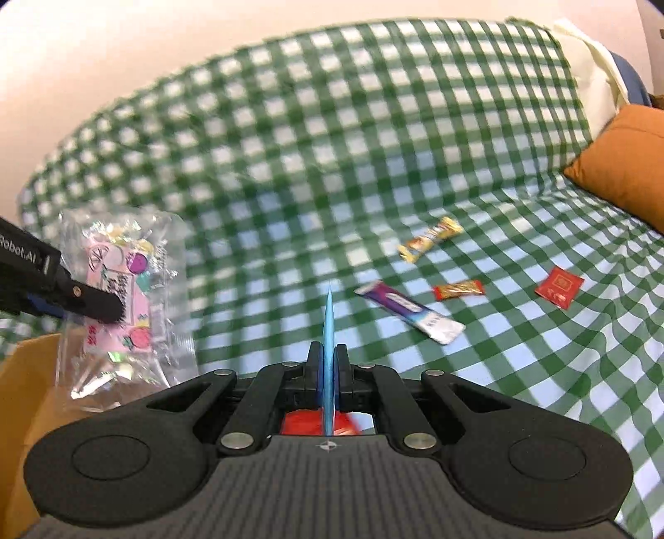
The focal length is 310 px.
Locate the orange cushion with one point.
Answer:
(627, 158)

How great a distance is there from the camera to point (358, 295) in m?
0.46

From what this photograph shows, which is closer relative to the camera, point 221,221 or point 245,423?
point 245,423

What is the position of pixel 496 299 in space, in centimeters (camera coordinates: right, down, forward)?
(22.6, 3.0, 37.9)

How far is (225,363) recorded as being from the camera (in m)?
0.40

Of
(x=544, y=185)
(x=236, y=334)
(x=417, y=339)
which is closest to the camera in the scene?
(x=417, y=339)

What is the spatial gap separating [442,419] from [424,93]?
611 millimetres

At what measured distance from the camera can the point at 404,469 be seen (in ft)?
0.16

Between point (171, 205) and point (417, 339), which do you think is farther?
point (171, 205)

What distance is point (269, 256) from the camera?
579mm

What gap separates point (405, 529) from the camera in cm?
3.4

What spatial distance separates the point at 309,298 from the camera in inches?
18.75

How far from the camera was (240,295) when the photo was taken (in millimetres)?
524

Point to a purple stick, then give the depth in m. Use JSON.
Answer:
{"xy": [411, 315], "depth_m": 0.389}

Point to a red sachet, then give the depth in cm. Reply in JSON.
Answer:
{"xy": [559, 287], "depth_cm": 35.5}

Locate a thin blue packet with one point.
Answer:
(329,315)

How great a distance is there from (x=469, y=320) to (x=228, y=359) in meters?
0.33

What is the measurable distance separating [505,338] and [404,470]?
13.35 inches

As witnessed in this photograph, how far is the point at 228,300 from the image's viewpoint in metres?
0.52

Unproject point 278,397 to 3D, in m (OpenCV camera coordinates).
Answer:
(-0.013, 0.032, 0.077)

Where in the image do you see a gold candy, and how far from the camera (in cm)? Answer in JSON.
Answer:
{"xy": [430, 239], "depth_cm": 50.6}

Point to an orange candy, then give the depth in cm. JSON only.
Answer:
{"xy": [459, 289], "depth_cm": 40.0}

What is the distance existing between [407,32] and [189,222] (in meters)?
0.59
